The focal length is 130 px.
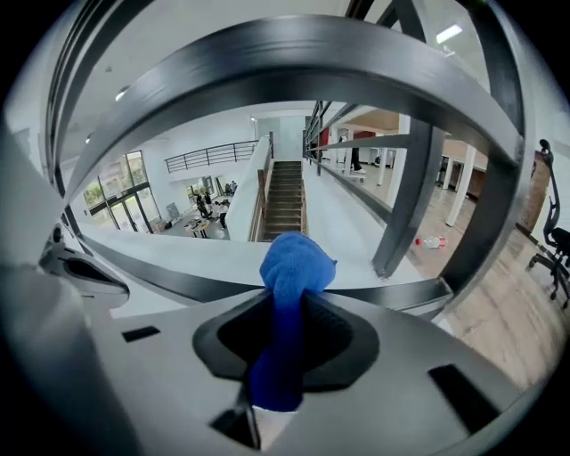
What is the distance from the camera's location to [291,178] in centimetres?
494.5

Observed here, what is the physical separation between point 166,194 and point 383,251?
941.1 cm

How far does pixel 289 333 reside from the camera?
98 millimetres

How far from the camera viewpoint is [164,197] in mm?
5976

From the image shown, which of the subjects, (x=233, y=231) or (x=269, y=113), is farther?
(x=269, y=113)

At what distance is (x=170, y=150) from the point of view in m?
5.486

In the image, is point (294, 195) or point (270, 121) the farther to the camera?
point (270, 121)

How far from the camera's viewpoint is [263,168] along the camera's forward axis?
4317 mm

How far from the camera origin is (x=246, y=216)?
315.2 cm

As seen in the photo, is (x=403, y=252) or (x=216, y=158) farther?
(x=216, y=158)

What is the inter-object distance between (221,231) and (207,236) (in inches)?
24.95

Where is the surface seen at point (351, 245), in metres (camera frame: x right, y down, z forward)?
(0.216, 0.075, 0.425)

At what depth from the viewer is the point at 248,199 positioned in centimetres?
324.4

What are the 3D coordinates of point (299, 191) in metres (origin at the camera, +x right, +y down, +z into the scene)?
(0.435, -1.133, 4.655)

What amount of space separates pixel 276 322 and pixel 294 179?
16.788 ft

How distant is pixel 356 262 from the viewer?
1.164 feet

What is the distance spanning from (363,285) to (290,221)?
3896 mm

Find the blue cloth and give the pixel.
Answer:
[291, 264]
